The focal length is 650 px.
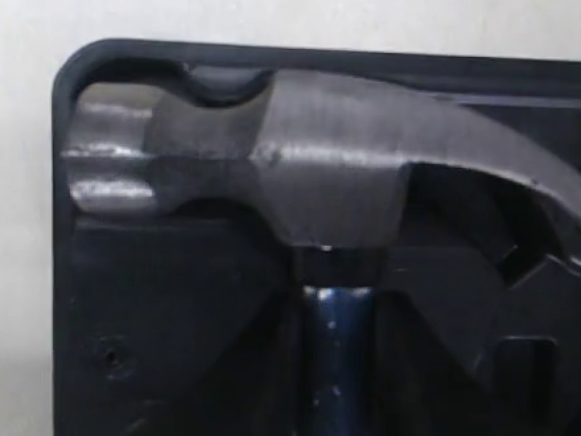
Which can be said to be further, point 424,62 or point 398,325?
point 424,62

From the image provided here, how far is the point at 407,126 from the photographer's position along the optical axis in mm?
96

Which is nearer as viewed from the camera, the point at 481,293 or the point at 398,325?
the point at 398,325

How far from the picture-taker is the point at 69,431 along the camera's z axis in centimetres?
15.9

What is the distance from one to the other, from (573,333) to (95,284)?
124 mm

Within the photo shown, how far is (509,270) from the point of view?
0.578 ft

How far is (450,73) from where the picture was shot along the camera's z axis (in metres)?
0.149

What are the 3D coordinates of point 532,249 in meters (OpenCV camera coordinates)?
(0.065, 0.008, 0.173)

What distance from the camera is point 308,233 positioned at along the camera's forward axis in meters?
0.098

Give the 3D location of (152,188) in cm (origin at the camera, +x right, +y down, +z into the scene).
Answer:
(-2.3, -0.5, 11.1)

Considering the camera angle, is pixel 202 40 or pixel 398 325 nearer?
pixel 398 325

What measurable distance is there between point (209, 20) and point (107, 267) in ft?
0.223

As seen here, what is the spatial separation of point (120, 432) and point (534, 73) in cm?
12.9

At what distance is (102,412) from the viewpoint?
159mm

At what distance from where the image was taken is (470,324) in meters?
0.167

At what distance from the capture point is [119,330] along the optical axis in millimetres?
155

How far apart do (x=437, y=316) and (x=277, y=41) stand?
8.2cm

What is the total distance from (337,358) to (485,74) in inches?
3.20

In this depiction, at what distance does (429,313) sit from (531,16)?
8.5 centimetres

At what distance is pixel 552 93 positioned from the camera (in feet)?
0.492

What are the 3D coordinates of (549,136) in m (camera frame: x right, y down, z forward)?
(0.062, -0.019, 0.153)
